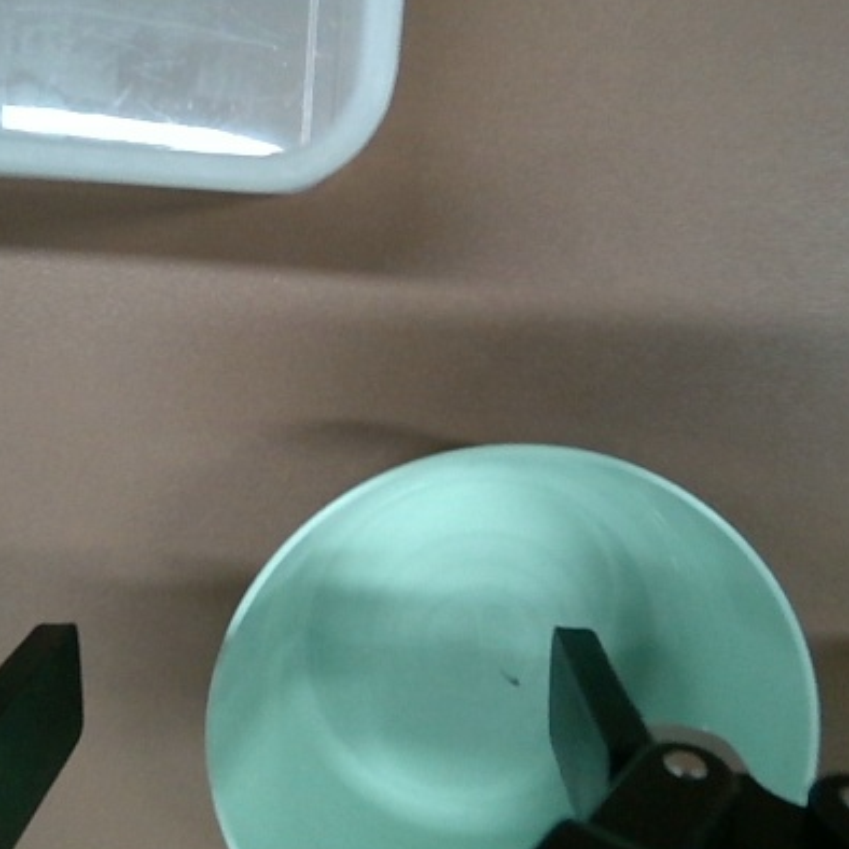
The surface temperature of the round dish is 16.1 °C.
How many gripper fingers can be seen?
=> Two gripper fingers can be seen.
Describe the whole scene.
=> A pale green round bowl and part of a clear plastic container with a whitish rim sit on a plain brown surface. Black gripper fingers reach in from the lower left and lower right, and the right one is over the bowl. Soft shadows fall across the surface.
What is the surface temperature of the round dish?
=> The surface temperature of the round dish is 16.1 °C.
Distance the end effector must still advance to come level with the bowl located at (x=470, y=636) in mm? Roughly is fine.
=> 39
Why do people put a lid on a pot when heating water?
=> A lid keeps heat in, so the water boils sooner.
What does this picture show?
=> It shows a robot gripper over a brown surface with a mint green bowl and the corner of a clear plastic container.
